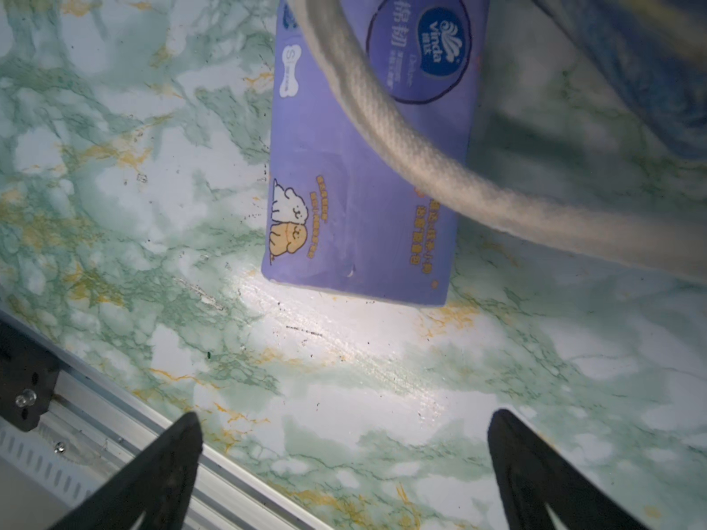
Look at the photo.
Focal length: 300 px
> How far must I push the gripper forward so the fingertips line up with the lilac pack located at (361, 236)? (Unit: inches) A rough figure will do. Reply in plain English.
To be level with the lilac pack located at (361, 236), the gripper must still advance 3 inches.
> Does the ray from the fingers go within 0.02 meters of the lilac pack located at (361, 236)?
No
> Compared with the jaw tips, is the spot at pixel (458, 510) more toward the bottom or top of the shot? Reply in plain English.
The spot at pixel (458, 510) is nearer the bottom of the shot than the jaw tips.
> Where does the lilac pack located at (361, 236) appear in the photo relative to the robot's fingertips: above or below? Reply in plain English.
In the photo, the lilac pack located at (361, 236) is above the robot's fingertips.
